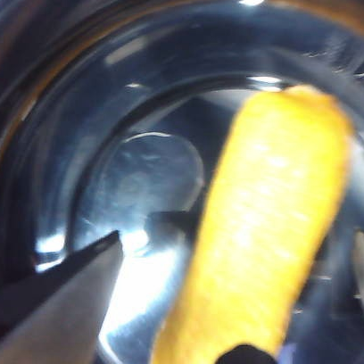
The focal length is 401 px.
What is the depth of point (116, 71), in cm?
15.6
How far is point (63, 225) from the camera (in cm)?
16.2
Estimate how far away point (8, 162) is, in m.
0.150
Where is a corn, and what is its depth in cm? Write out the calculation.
Position in the image: (259, 226)
Opposite edges: (200, 222), (312, 263)
Size in pixels = sqrt((312 - 200)^2 + (263 - 222)^2) = 119 px
True size ≈ 3.3 cm
Depth = focal length * true size / size in pixels = 401 * 3.3 / 119 = 11.1 cm
